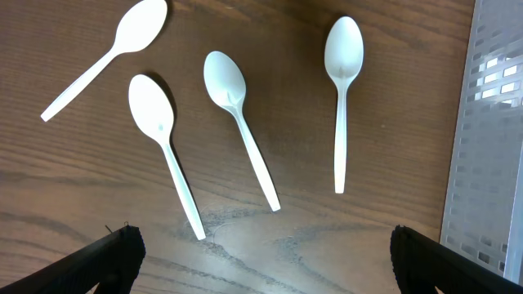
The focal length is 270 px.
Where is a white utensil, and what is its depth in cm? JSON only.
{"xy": [142, 20], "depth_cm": 25.4}
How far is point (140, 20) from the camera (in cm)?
25.4
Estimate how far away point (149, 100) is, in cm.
25.4
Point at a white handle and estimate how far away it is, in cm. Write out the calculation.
Pixel: (181, 184)
Opposite edges: (164, 144), (202, 238)
Span in the image = √((202 - 164)² + (238 - 144)²) = 101 px
Physical span ≈ 10.1 cm
Depth = focal length · physical span / span in the image = 270 · 10.1 / 101 = 27.0 cm
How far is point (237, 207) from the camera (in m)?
0.26
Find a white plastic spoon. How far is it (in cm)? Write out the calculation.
Pixel: (344, 46)
Opposite edges: (344, 17), (344, 189)
Span in the image = 189 - 17 = 172 px
Physical span ≈ 16.6 cm
Depth = focal length · physical span / span in the image = 270 · 16.6 / 172 = 26.1 cm
